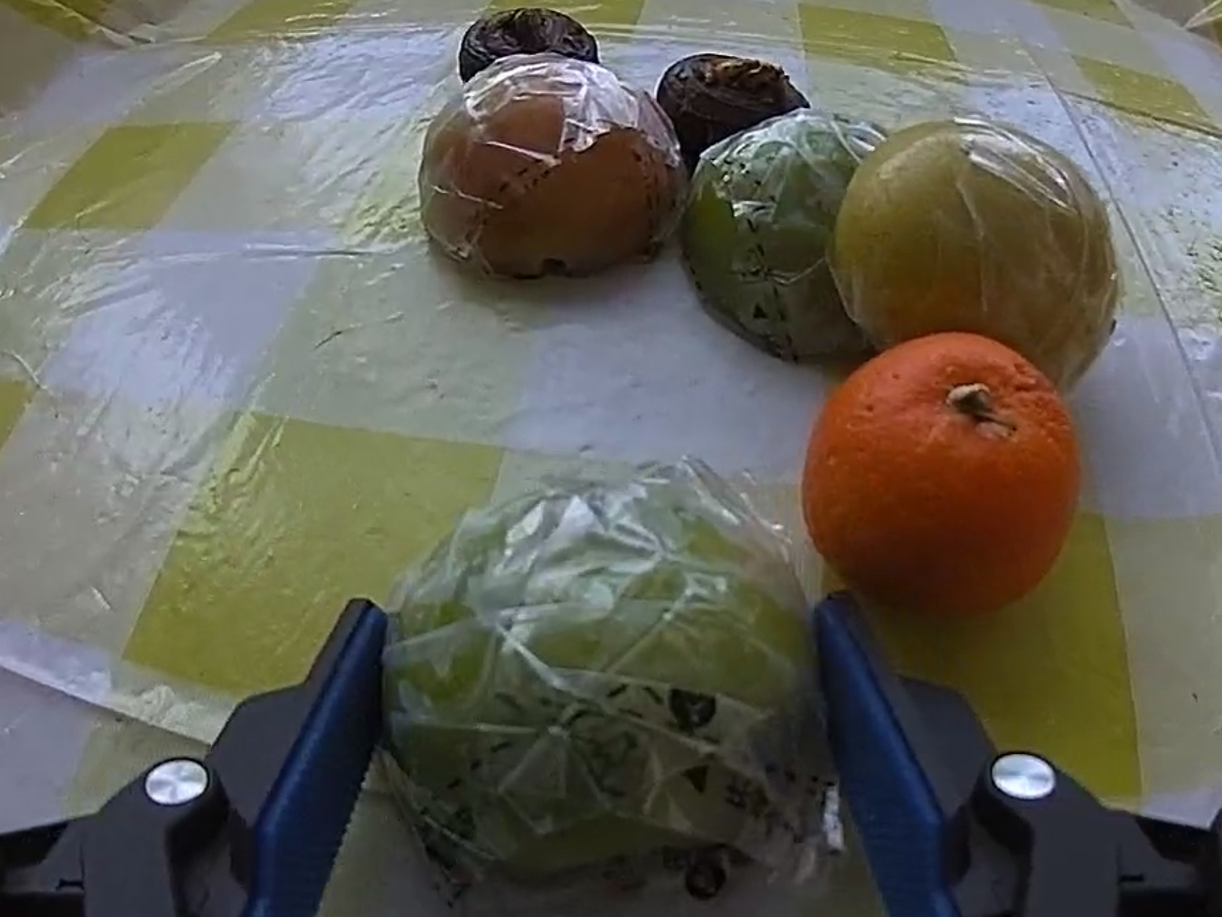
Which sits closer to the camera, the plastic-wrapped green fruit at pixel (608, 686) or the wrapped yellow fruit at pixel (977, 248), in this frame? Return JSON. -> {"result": "plastic-wrapped green fruit"}
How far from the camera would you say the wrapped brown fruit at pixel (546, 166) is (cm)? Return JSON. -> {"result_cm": 16.8}
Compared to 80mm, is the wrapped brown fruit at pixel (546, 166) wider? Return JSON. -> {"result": false}
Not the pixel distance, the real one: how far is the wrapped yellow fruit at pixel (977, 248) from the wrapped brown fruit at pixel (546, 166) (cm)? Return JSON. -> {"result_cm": 8.7}
